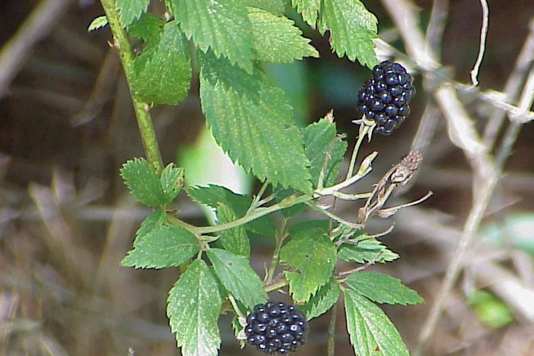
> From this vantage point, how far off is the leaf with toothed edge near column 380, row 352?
10.2 in.
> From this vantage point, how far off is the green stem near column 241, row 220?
10.0 in.
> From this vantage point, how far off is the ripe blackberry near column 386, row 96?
9.9 in.
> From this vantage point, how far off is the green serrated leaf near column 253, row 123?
9.6 in.
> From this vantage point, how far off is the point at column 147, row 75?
9.6 in.
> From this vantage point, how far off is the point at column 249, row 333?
9.9 in.
